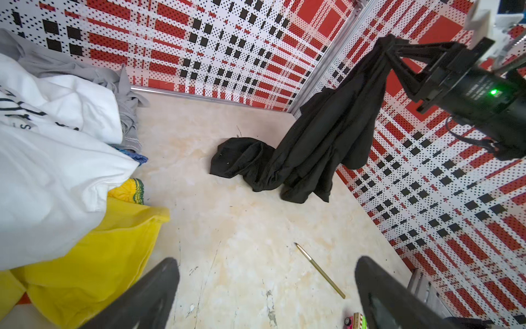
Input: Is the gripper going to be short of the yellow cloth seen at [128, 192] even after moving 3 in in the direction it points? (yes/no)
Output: yes
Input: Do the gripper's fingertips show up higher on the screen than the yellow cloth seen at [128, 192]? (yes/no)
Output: no
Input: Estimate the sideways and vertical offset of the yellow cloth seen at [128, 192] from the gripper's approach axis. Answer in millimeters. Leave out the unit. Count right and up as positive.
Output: (-197, -68)
